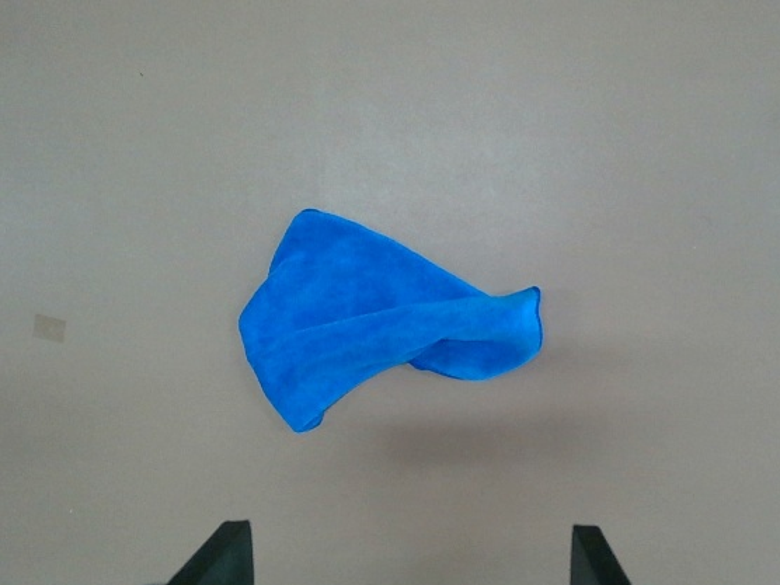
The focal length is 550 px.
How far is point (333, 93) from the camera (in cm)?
50.5
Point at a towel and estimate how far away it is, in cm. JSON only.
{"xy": [347, 307], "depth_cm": 53.5}
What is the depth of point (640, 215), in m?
0.527
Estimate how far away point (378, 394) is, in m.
0.552
